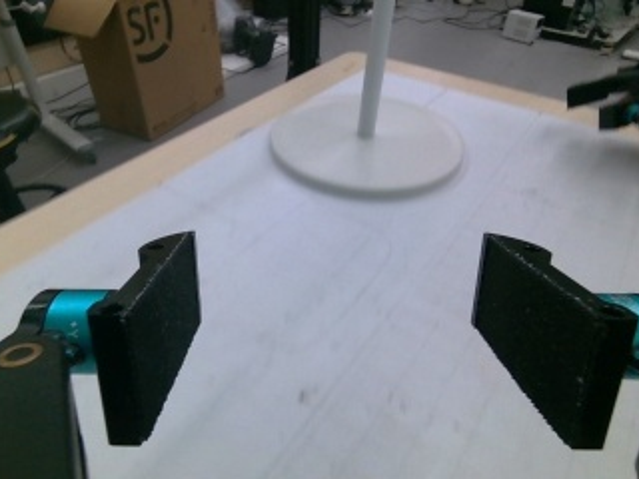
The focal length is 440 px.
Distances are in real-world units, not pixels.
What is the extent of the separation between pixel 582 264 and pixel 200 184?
13.31 inches

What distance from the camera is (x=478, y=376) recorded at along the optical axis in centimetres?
27.3

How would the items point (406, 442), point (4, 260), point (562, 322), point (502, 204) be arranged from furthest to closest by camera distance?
point (502, 204) > point (4, 260) > point (406, 442) > point (562, 322)

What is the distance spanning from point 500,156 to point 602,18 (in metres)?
3.39

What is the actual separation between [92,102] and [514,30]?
268.2cm

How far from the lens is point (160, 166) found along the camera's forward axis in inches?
17.67

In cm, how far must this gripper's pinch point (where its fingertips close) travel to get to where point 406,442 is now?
16.9

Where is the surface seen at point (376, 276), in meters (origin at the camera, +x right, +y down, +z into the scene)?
(0.043, 0.028, 0.333)

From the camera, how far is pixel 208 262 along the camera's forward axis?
0.34 metres

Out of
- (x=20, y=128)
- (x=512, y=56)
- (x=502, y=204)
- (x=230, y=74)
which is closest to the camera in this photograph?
(x=502, y=204)

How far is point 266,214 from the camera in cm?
38.5

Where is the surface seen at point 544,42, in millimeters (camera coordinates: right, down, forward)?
(1469, -1292, 2909)

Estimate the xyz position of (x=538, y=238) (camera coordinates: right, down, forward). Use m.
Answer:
(0.184, -0.001, 0.375)

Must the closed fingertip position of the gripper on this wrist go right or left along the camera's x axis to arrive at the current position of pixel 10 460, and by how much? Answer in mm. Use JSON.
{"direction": "left", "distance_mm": 35}

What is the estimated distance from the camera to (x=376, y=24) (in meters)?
0.40

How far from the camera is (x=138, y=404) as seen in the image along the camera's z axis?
0.07m

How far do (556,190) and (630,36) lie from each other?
355.8 cm

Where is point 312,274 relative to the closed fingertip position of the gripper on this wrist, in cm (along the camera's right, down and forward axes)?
(-0.9, 1.9, 21.9)

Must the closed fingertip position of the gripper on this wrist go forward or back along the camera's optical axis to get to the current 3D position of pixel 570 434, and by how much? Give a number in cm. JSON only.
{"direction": "back", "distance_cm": 3.7}

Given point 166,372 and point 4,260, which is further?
point 4,260

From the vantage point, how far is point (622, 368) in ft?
0.23

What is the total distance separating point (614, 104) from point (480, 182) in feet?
0.43

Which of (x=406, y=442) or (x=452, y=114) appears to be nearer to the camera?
(x=406, y=442)

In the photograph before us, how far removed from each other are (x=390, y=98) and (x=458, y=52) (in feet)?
8.15

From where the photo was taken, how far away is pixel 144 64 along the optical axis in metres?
1.58

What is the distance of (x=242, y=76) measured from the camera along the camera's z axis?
2.28 metres

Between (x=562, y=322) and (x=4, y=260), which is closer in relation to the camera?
(x=562, y=322)
